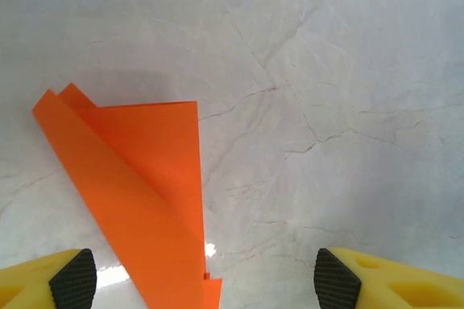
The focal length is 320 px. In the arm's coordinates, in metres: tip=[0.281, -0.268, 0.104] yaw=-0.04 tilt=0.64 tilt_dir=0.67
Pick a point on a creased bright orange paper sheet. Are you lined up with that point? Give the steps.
Creased bright orange paper sheet: at (130, 158)
Spot straight below the gripper: (126, 207)
Offset right in the picture ~ 0.002 m
Offset up in the picture ~ 0.025 m
Picture right, in the arm's axes = (cos(yaw), sin(yaw)) = (cos(-0.04), sin(-0.04)) = (0.999, -0.040)
Picture up, in the arm's axes = (-sin(yaw), cos(yaw)) = (0.040, 0.999)
Move = offset right * picture right + offset up * picture up = 0.002 * (0.999, -0.040) + 0.025 * (0.040, 0.999) = (0.003, 0.025) m
New position = tip + move = (0.281, -0.268) + (0.003, 0.025) = (0.284, -0.243) m
Length of the move = sqrt(0.003**2 + 0.025**2) = 0.025 m
Lined up (within 0.02 m)? 0.025 >= 0.02, so no
